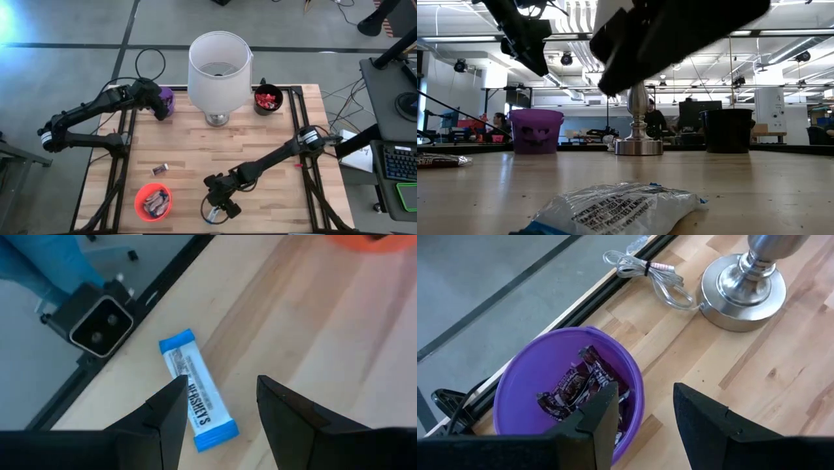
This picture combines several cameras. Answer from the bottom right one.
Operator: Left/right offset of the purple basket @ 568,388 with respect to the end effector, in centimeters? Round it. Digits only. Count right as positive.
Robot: -9
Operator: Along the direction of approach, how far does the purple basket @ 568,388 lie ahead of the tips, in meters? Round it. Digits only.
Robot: 0.15
